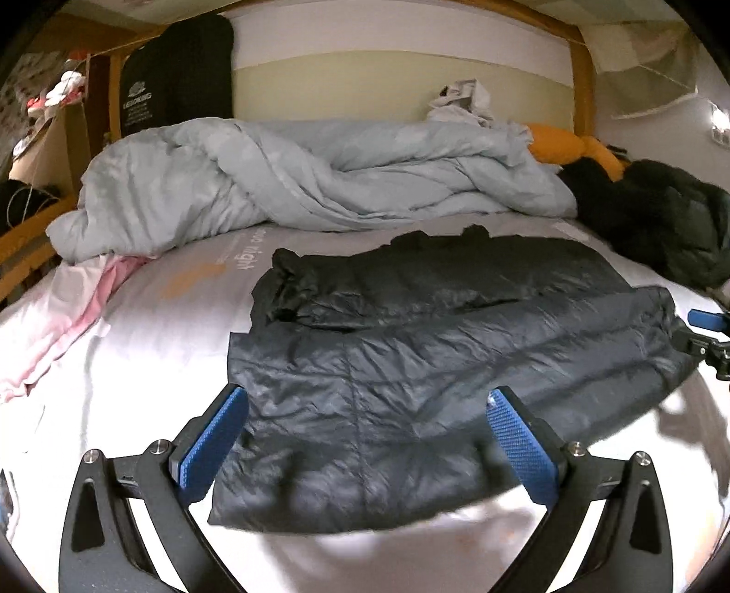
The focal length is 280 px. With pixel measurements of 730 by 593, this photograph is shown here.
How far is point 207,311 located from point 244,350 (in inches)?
7.61

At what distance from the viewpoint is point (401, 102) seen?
835 millimetres

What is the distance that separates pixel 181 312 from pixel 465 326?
0.37 meters

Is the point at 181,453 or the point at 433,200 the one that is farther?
the point at 433,200

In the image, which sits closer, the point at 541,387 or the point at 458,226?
the point at 541,387

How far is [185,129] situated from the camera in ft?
1.78

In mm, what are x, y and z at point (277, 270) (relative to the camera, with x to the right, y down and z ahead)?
(-95, -28, 299)

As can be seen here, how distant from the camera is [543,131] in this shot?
0.76 metres

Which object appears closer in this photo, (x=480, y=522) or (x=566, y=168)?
(x=480, y=522)

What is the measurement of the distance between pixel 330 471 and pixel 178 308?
34.5cm

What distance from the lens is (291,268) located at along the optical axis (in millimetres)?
300

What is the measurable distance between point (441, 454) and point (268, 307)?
0.20 m

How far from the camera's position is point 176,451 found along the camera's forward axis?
2.43 inches

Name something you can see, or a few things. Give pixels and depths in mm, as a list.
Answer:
- white bed sheet (150, 347): 282 mm
- orange pillow (565, 145): 740 mm
- rumpled pale blue duvet (298, 172): 520 mm

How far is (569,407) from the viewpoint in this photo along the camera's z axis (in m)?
0.14

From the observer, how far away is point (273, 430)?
16.7 cm

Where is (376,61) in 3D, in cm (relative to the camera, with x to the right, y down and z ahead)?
(4.2, -83.3, 74.6)

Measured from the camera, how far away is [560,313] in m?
0.21
